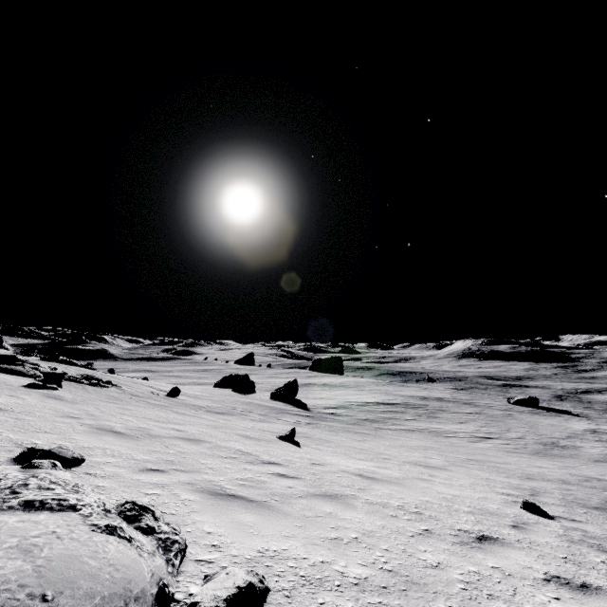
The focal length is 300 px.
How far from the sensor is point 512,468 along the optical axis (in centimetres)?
1162

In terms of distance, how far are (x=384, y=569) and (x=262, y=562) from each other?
1180 millimetres

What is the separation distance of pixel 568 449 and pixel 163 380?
204 ft

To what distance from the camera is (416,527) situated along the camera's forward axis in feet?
13.6

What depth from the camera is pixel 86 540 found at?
1.75 m

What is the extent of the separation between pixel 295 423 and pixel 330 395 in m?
21.2

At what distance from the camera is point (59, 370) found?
658 inches

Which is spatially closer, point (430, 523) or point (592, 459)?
point (430, 523)

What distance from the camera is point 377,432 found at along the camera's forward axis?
56.0 feet

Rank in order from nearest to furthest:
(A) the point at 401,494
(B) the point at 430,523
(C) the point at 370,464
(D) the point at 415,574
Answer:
(D) the point at 415,574 < (B) the point at 430,523 < (A) the point at 401,494 < (C) the point at 370,464

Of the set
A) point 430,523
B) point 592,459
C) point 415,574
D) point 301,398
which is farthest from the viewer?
point 301,398

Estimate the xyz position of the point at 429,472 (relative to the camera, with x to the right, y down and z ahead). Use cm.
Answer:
(383, 516, 924)

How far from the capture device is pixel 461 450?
14.3 meters

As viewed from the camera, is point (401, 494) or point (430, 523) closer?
point (430, 523)

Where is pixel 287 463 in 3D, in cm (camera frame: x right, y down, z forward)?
(-36, 372, 707)

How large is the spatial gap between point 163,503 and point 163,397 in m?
14.7

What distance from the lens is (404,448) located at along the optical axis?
1352 cm

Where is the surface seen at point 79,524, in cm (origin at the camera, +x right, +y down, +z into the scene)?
(-142, 140, 192)

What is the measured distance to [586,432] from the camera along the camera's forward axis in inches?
867

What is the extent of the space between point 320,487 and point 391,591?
122 inches

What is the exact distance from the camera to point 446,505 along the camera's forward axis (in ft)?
18.8

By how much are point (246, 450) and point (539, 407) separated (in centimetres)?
4087

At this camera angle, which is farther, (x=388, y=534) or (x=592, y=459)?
(x=592, y=459)
